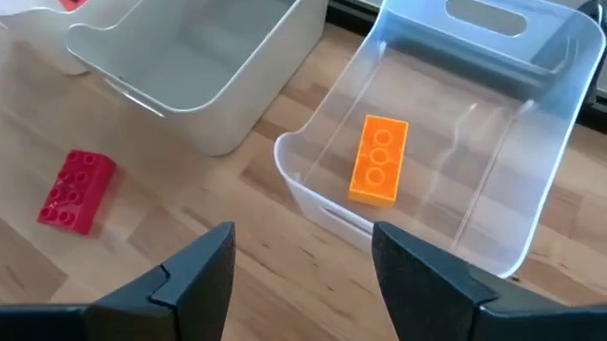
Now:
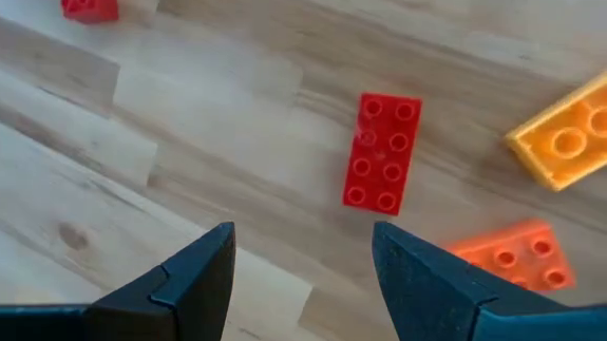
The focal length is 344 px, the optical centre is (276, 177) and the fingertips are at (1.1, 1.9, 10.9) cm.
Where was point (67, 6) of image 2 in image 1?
[45, 215]
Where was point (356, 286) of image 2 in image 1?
out of view
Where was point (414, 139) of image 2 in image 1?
out of view
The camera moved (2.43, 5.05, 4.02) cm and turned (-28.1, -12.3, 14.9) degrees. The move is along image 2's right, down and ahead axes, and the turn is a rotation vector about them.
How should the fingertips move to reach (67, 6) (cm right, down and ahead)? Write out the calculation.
In image 1: (45, 215)
Lens distortion: small
Without the rotation = (45, 215) rotated by (28.1, 12.3, -14.9) degrees = (130, 93)
Shift in y = 93 - 6 = 87 px
Pixels from centre = 93 - 177 = -84 px
Depth = (focal length * move down - pixels from centre * move ahead) / shift = (344 * 5.05 - (-84) * 4.02) / 87 = (1737.2 - (-337.68)) / 87 = 2074.88 / 87 = 23.8 cm
Right of the camera ≈ -14.7 cm
Down from the camera ≈ -12.0 cm
Offset = (right, down, depth) - fingertips = (-14.7, -12.0, 23.8) - (1.1, 1.9, 10.9) = (-15.8, -13.9, 12.9) cm
Would the fingertips close on that exact spot? no
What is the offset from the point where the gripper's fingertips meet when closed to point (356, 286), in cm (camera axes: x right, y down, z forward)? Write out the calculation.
In image 1: out of view, so can't triangulate
Depth by eye ≈ 22.2 cm
Right of the camera = (x - centre x) * depth / focal length = (356 - 276) * 22.2 / 344 = 5.2 cm
Down from the camera = (y - centre y) * depth / focal length = (286 - 177) * 22.2 / 344 = 7.0 cm
Offset = (right, down, depth) - fingertips = (5.2, 7.0, 22.2) - (1.1, 1.9, 10.9) = (4.1, 5.1, 11.3) cm
Would the fingertips close on that exact spot? no
